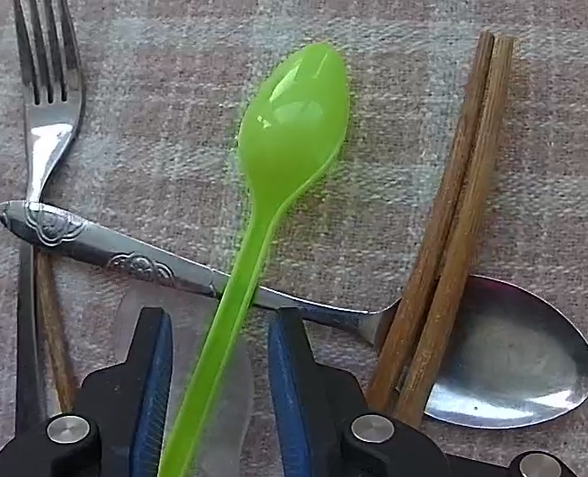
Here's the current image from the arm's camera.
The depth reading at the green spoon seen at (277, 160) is 12 cm.
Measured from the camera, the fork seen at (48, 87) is 16 cm away.
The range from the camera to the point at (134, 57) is 15 cm.
